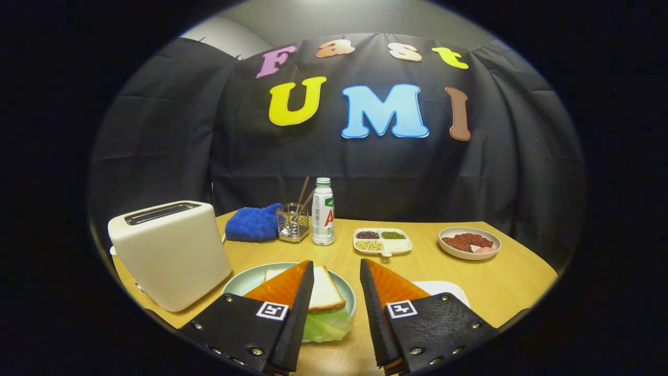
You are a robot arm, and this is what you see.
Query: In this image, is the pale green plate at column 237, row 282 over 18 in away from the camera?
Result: no
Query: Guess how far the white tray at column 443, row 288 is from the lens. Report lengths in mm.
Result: 223 mm from the camera.
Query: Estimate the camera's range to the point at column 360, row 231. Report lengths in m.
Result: Roughly 0.510 m.
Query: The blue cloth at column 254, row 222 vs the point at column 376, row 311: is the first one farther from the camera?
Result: yes
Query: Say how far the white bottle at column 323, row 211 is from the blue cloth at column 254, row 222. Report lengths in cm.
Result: Around 19.9 cm.
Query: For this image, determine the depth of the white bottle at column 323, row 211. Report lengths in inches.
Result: That's 16.6 in.
